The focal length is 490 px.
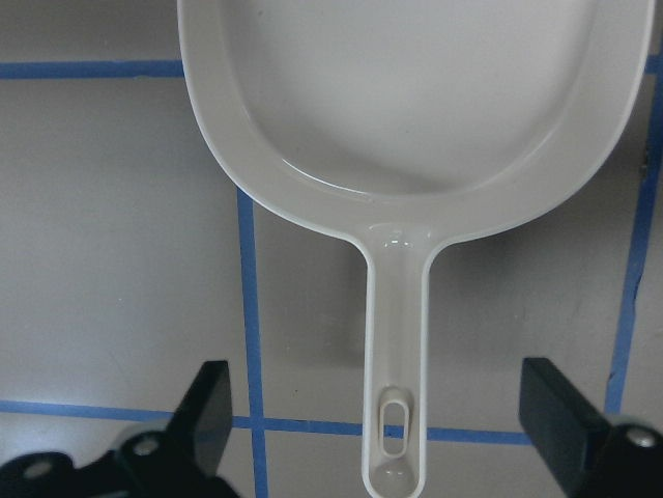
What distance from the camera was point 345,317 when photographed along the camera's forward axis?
0.327 metres

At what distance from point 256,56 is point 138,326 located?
20.2cm

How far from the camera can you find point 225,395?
0.138 metres

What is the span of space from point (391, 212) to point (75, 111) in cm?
21.2

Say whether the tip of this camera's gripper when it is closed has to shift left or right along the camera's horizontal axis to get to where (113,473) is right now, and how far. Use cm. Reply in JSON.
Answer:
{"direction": "left", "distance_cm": 5.5}

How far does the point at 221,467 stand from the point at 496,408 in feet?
0.683

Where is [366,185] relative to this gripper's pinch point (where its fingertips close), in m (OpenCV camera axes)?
(0.005, -0.077, 0.140)

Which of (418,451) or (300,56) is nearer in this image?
(418,451)

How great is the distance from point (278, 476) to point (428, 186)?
24.2 centimetres

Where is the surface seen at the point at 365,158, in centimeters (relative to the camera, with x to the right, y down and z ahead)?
(1.5, -5.4, 29.4)

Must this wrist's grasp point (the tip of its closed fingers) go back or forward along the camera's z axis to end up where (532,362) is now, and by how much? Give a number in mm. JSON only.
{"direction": "back", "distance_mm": 23}

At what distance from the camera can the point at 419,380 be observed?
24.9 cm

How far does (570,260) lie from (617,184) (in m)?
0.053

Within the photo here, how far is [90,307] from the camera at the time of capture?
344mm

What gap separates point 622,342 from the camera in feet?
1.026

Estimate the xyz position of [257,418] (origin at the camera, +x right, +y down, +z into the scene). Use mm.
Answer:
(-60, 125, 353)

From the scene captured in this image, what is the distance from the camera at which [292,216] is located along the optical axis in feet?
0.871

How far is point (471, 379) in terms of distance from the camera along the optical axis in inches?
12.95

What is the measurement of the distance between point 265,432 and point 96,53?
0.915ft

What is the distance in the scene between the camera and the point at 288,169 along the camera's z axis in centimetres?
29.8

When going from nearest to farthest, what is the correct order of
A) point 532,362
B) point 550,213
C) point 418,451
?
point 532,362 → point 418,451 → point 550,213

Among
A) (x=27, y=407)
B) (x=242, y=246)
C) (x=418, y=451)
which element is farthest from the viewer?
(x=27, y=407)

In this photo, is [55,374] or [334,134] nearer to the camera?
[334,134]

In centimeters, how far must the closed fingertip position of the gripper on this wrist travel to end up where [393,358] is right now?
9.4

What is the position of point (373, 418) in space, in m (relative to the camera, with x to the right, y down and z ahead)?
(0.017, 0.086, 0.245)

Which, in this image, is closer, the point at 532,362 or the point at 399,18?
the point at 532,362

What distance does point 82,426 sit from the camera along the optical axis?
370mm
